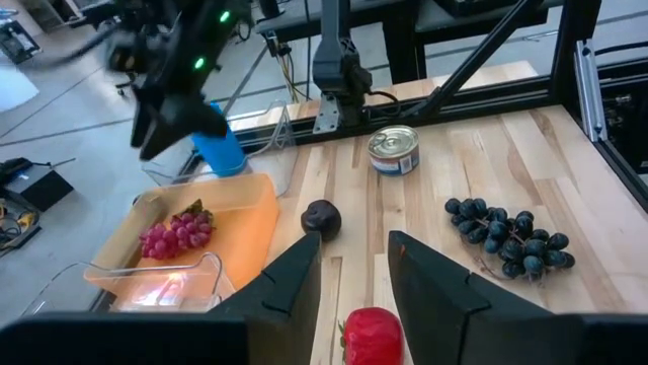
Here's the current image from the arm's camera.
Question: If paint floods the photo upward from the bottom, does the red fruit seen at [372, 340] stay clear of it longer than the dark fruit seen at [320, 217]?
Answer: no

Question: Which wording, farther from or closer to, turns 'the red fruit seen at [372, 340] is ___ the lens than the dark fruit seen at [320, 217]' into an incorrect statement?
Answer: farther from

